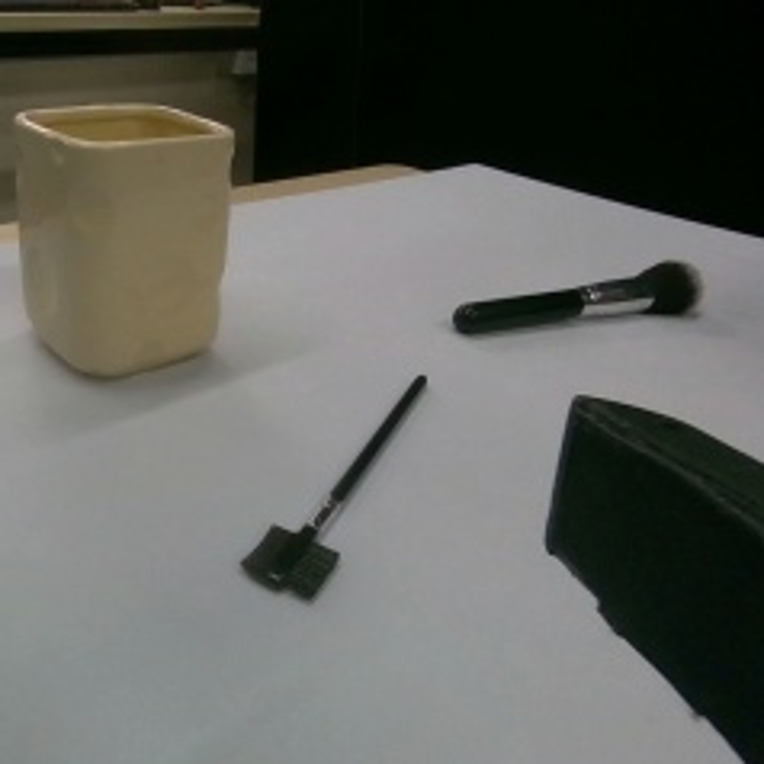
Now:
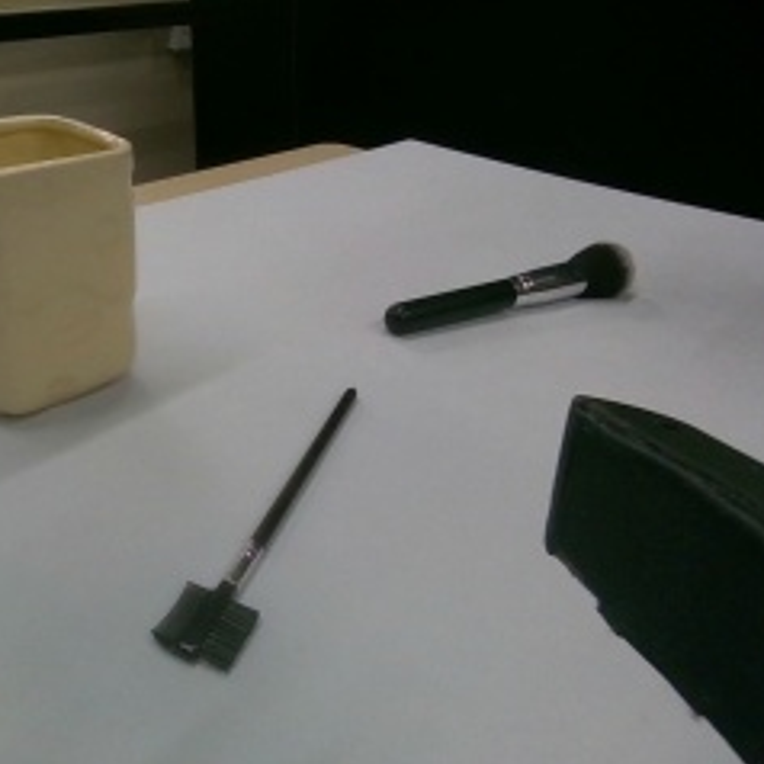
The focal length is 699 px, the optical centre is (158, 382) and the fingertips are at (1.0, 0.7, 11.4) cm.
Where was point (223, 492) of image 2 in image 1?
[301, 456]
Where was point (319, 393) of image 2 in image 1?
[391, 378]
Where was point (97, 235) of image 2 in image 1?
[198, 212]
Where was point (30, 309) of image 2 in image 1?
[132, 275]
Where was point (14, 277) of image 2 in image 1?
[121, 243]
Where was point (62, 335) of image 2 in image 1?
[157, 303]
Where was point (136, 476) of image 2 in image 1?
[219, 436]
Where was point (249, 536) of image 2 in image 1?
[327, 491]
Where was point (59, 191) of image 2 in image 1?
[169, 166]
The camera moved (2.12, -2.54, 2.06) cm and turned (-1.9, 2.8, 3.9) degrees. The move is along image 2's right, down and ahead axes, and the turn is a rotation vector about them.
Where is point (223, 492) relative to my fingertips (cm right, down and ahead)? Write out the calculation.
In image 1: (301, 456)
Lens distortion: small
Corrected for the turn = (301, 456) rotated by (1.9, -2.8, -3.9) degrees = (269, 423)
Shift in y = 423 - 492 = -69 px
Pixels from centre = 423 - 382 = 41 px
Depth = (focal length * move down - pixels from centre * move ahead) / shift = (699 * (-2.54) - 41 * 2.06) / (-69) = (-1775.46 - 84.46) / (-69) = -1859.92 / (-69) = 27.0 cm
Right of the camera = (x - centre x) * depth / focal length = (223 - 158) * 27.0 / 699 = 2.5 cm
Down from the camera = (y - centre y) * depth / focal length = (492 - 382) * 27.0 / 699 = 4.2 cm
Offset = (right, down, depth) - fingertips = (2.5, 4.2, 27.0) - (1.0, 0.7, 11.4) = (1.5, 3.5, 15.6) cm
Would closing now pinch that exact spot? no
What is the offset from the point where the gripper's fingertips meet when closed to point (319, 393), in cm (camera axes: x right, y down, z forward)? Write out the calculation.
In image 1: (391, 378)
Lens distortion: small
Corrected for the turn = (391, 378) rotated by (1.9, -2.8, -3.9) degrees = (352, 341)
Shift in y = 341 - 393 = -52 px
Pixels from centre = 341 - 382 = -41 px
Depth = (focal length * move down - pixels from centre * move ahead) / shift = (699 * (-2.54) - (-41) * 2.06) / (-52) = (-1775.46 - (-84.46)) / (-52) = -1691 / (-52) = 32.5 cm
Right of the camera = (x - centre x) * depth / focal length = (319 - 158) * 32.5 / 699 = 7.5 cm
Down from the camera = (y - centre y) * depth / focal length = (393 - 382) * 32.5 / 699 = 0.5 cm
Offset = (right, down, depth) - fingertips = (7.5, 0.5, 32.5) - (1.0, 0.7, 11.4) = (6.5, -0.2, 21.1) cm
Would closing now pinch that exact spot? no
